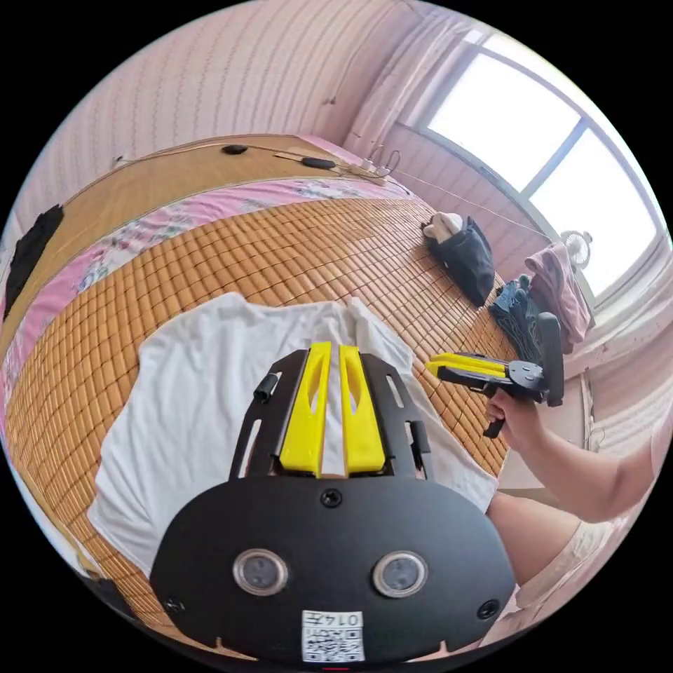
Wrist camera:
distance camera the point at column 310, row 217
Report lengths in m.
0.421 m, roughly.

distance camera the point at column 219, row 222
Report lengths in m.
0.326 m, roughly.

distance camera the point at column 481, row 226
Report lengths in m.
1.187 m, roughly.

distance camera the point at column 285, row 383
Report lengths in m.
0.088 m, roughly.

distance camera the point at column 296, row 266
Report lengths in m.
0.334 m, roughly.

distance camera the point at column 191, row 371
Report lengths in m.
0.203 m, roughly.

